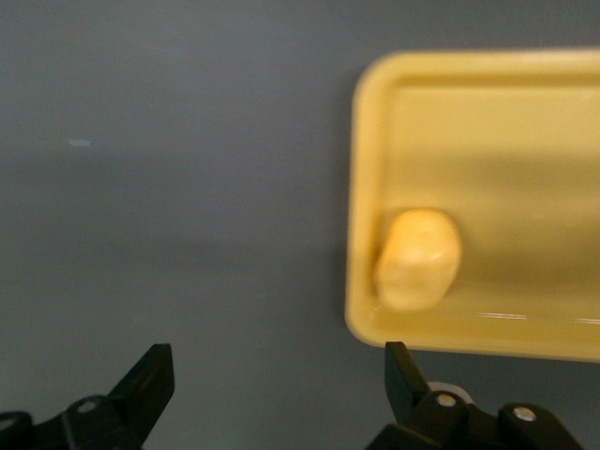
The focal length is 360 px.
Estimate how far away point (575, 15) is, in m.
0.268
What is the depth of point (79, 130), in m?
0.350
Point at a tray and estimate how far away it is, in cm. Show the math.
Location: (487, 122)
Edges: (472, 52), (472, 352)
Size in pixels = 352 - 52 = 300 px
True size ≈ 26.3 cm
Depth = focal length · true size / size in pixels = 360 · 26.3 / 300 = 31.6 cm
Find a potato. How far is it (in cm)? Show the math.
Location: (418, 258)
Edges: (399, 311), (439, 211)
Size in pixels = √((439 - 399)² + (311 - 211)²) = 108 px
True size ≈ 9.6 cm
Depth = focal length · true size / size in pixels = 360 · 9.6 / 108 = 32.0 cm
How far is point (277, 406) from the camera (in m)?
0.445
